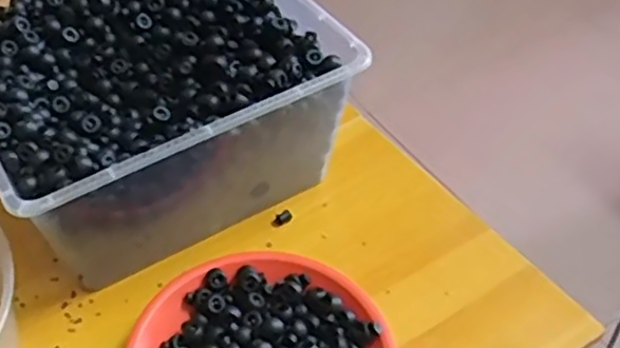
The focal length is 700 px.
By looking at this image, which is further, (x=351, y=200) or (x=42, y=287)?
(x=351, y=200)

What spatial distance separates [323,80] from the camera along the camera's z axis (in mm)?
545

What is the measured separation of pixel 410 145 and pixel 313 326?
864 mm

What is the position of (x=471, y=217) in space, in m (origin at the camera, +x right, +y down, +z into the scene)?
(0.136, 0.038, 0.618)

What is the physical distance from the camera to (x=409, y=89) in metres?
1.435

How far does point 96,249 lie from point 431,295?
0.272 m

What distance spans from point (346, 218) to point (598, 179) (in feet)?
3.208

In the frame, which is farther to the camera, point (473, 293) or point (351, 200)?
point (351, 200)

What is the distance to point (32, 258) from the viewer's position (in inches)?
23.08

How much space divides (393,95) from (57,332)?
0.986 m

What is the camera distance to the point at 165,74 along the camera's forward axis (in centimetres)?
61.1

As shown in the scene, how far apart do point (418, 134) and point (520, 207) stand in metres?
0.240

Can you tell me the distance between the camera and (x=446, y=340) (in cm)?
54.9

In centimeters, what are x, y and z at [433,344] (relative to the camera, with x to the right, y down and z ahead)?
(9.3, 13.2, 54.6)

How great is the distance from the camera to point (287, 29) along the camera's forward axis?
61.5 centimetres

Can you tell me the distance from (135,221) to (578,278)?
843mm

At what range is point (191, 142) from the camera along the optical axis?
0.499m

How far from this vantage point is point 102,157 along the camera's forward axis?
522 mm

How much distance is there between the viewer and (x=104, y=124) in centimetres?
55.8

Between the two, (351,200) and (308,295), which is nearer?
(308,295)

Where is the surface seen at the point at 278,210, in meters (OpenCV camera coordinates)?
(-0.030, 0.033, 0.633)
